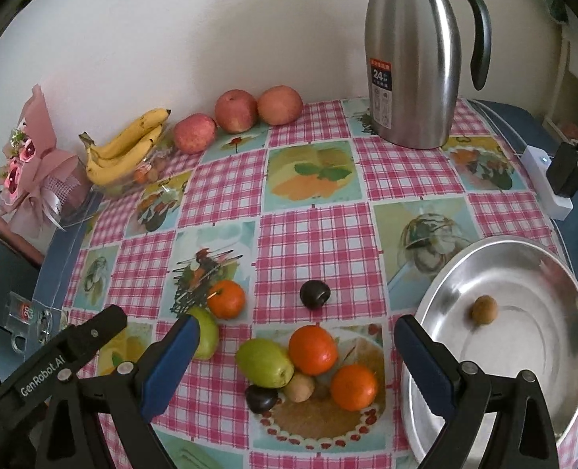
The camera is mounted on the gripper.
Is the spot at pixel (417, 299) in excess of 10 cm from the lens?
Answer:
Yes.
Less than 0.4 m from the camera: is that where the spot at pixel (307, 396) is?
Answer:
Yes.
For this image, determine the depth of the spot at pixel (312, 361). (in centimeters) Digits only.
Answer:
15.9
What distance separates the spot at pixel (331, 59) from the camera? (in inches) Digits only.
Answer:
13.2
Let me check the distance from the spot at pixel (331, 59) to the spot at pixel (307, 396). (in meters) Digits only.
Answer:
0.468
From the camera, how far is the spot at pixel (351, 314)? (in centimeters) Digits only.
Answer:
20.0
